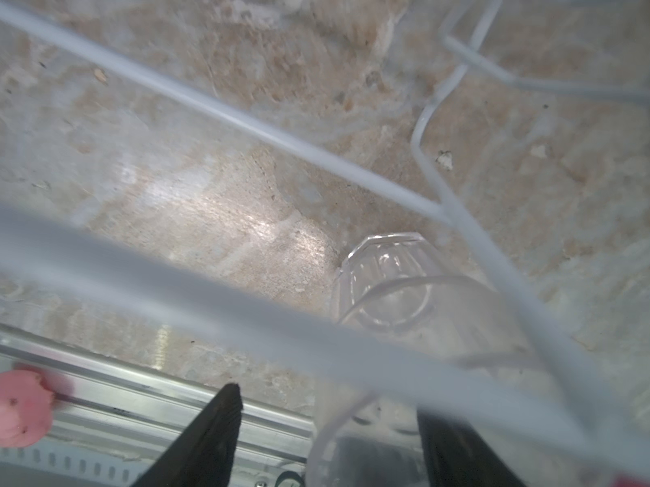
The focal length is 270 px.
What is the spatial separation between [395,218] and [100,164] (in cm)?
14.3

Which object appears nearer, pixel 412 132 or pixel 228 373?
pixel 412 132

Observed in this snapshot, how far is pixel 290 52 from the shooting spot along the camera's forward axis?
111 mm

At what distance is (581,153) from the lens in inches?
4.91

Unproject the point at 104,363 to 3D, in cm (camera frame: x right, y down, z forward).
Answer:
(-14.3, 7.3, 18.0)

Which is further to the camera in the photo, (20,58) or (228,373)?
(228,373)

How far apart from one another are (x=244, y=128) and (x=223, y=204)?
3.6 centimetres

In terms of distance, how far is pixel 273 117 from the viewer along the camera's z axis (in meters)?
0.121

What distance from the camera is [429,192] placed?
0.133m

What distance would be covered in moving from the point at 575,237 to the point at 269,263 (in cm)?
16.2

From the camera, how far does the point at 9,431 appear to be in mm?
165

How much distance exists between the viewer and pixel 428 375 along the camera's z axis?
0.169m

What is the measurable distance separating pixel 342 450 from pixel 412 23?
24.3 centimetres

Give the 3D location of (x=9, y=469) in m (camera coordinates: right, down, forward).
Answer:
(-0.255, 0.172, 0.223)

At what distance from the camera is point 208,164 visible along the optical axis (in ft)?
0.424

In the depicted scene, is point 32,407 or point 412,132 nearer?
point 412,132

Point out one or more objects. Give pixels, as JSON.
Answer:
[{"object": "clear tumbler", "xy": [386, 286]}]

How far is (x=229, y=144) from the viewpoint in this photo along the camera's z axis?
0.125m
